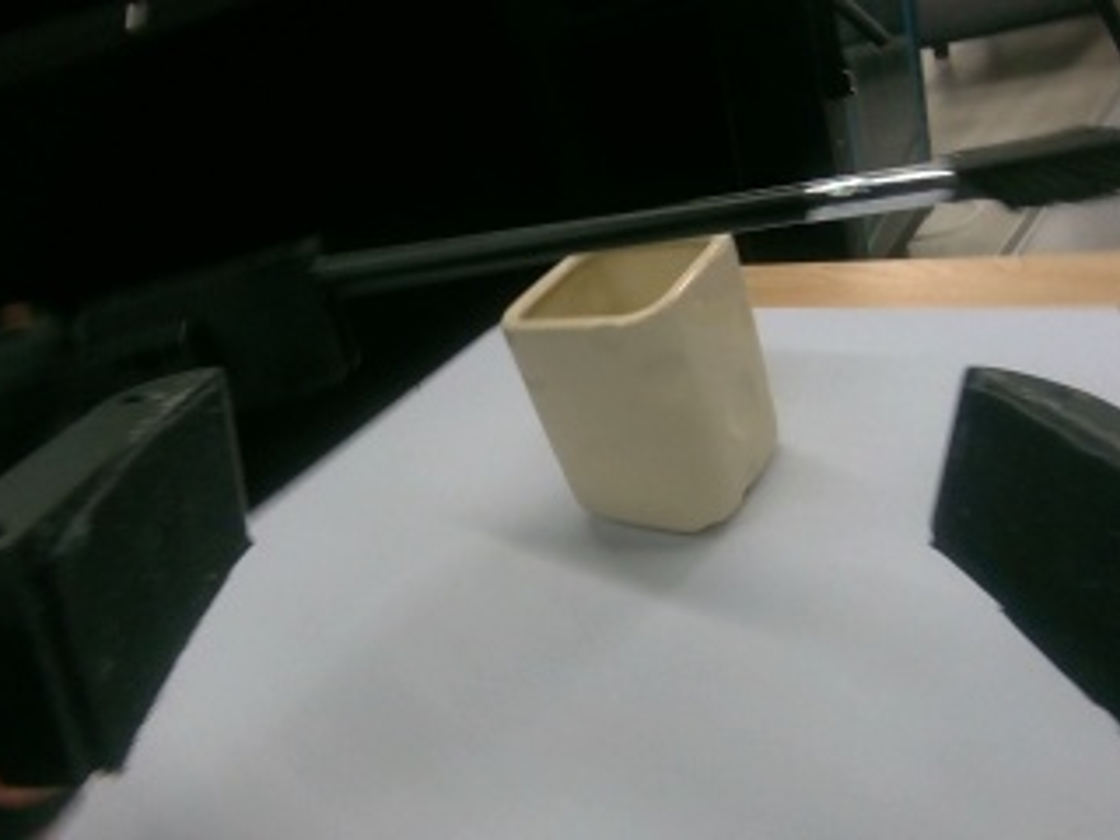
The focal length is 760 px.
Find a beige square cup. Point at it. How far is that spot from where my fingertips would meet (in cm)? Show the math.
Where the fingertips would meet: pixel (594, 464), depth: about 11.2 cm
Beige square cup: pixel (631, 327), depth: about 27.0 cm
Forward = object depth - fingertip depth = 27.0 - 11.2 = 15.8 cm
Right of the fingertips: about 2.6 cm
Down from the fingertips: about -3.9 cm
Total distance = sqrt(forward^2 + right^2 + down^2) = sqrt(15.8^2 + 2.6^2 + (-3.9)^2) = 16.5 cm
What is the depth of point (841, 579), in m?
0.28
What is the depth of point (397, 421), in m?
0.53
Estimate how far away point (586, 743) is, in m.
0.26
